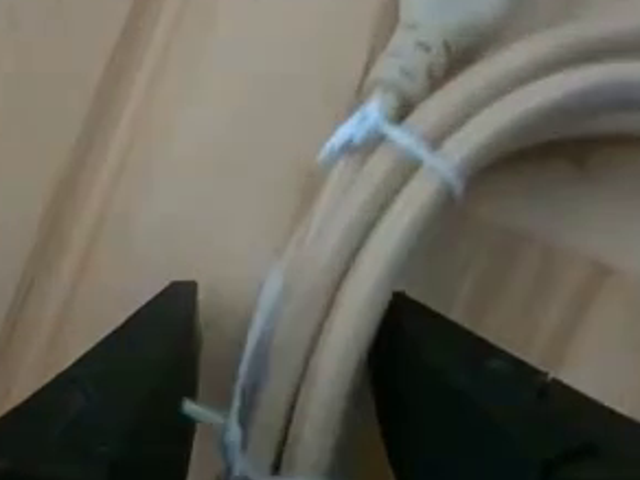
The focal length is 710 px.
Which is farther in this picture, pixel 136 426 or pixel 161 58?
pixel 161 58

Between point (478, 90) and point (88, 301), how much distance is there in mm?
64

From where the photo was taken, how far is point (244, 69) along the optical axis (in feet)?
0.365

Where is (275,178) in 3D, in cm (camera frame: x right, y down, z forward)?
(-0.7, -1.0, 10.9)

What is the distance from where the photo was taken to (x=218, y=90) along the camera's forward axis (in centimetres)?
11.0

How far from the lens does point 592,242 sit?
0.119 meters

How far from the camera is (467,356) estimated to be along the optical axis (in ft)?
0.278

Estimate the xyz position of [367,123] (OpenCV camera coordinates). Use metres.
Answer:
(0.007, -0.017, 0.105)

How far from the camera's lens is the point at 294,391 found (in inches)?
3.75

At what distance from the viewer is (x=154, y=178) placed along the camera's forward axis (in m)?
0.105

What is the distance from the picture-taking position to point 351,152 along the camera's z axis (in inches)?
4.18

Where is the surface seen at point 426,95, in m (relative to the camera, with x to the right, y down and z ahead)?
(0.016, -0.022, 0.110)

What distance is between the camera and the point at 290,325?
9.6cm

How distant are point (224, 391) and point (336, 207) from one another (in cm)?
3.1

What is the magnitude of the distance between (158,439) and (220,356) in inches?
1.09

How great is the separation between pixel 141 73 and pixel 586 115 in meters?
0.068

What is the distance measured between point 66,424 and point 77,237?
4.3 cm

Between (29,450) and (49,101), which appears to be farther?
(49,101)

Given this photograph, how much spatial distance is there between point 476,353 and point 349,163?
0.111 feet

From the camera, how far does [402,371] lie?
9.3 cm

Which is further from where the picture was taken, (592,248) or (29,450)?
(592,248)
